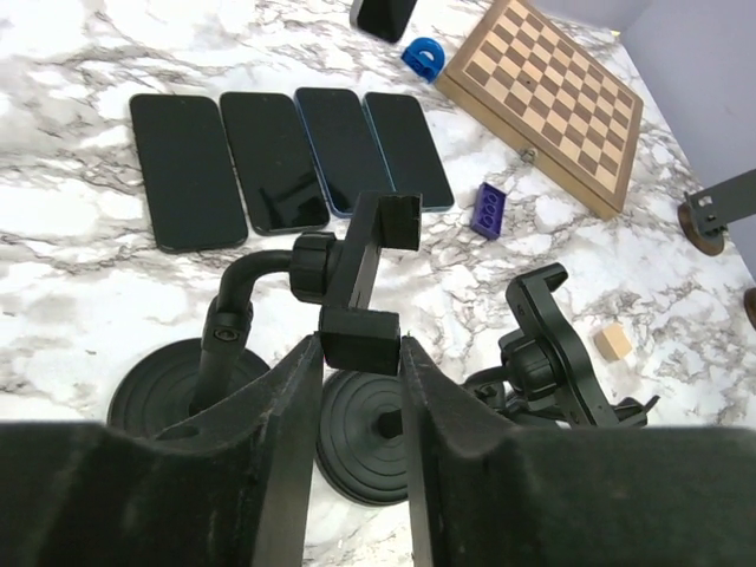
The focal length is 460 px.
Which direction, left or right, must x grow across the image so that the small wooden cube near (612, 343) gets a larger x than the dark phone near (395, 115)?
A. right
B. left
Answer: A
Drawing a vertical line through the dark phone, how many of the small wooden cube near (612, 343) and the dark phone lie strictly to its left in the picture: none or one?
A. one
B. none
Answer: B
Does the left half of the photo contain more or less of the black round-based phone stand near (150, 402) than the right half?
A. more
B. less
Answer: A
If you counted objects on each side of the photo's vertical midline, which side's count, left or right, would include the black round-based phone stand near (150, 402)?
A. left
B. right
Answer: A
